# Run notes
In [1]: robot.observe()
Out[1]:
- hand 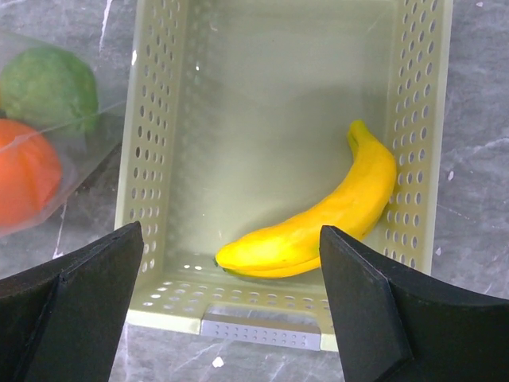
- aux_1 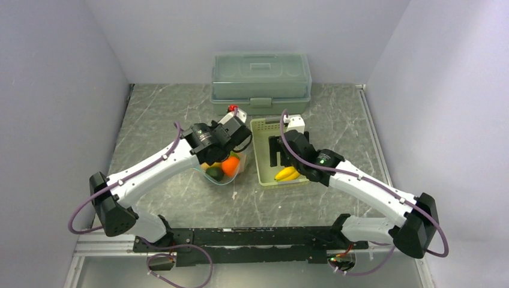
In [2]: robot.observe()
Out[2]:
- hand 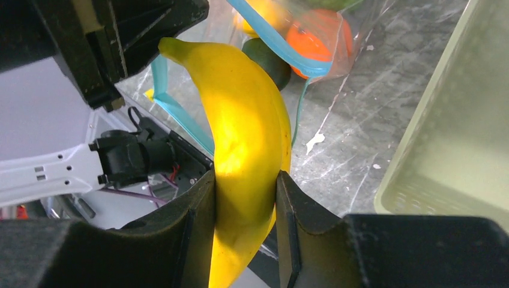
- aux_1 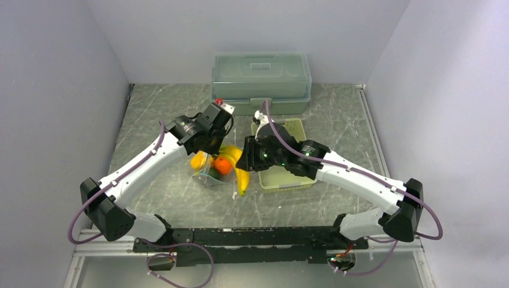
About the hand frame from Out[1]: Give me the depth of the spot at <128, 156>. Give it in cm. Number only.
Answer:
23.1
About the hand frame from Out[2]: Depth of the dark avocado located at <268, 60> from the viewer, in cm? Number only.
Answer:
29.5
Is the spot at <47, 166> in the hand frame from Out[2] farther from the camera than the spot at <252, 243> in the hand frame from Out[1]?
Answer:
yes
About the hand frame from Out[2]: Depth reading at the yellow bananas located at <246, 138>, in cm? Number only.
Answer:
12.1
